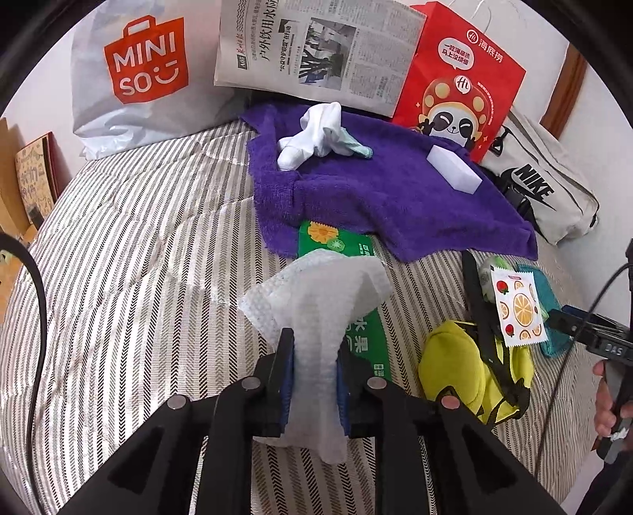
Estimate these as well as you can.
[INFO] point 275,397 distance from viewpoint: 7 centimeters
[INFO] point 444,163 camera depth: 29 centimeters
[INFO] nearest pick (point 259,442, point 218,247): point 259,442
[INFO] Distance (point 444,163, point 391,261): 23 centimeters
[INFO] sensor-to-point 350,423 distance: 7 centimeters
